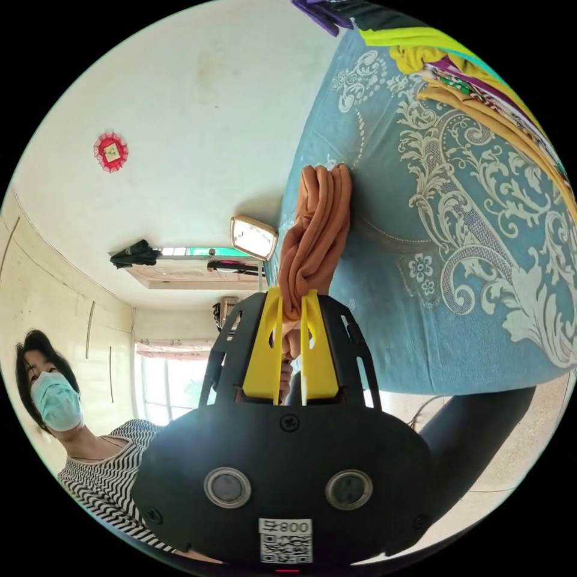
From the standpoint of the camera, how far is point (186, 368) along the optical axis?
283.6cm

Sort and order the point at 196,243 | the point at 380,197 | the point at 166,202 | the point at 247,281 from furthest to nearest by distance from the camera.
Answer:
the point at 247,281 → the point at 196,243 → the point at 166,202 → the point at 380,197

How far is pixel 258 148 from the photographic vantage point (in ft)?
2.072

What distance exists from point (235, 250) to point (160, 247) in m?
0.721

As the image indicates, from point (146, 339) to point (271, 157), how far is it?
378.4cm

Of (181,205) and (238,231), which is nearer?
(181,205)

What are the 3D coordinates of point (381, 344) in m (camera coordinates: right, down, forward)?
(0.149, 0.082, 0.240)

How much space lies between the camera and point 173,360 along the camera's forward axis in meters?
2.791

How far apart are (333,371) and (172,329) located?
370.2cm

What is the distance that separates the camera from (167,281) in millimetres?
2094

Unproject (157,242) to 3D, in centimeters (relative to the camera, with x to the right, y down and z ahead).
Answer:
(-116.5, -44.4, 117.8)

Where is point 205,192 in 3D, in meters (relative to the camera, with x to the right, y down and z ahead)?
(-0.506, -0.608, 0.845)

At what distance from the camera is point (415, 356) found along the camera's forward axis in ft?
0.567

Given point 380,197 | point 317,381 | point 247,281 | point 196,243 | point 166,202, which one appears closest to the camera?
point 317,381

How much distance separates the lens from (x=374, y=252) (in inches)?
10.39

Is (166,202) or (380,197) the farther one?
(166,202)

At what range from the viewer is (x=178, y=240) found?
1220 millimetres

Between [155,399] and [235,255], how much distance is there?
3665mm

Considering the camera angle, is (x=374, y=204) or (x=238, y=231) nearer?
(x=374, y=204)

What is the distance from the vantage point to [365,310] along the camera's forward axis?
0.287m

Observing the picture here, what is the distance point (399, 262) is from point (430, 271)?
5.5 centimetres

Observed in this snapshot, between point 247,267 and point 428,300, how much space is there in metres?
1.468

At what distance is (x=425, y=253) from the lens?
168mm
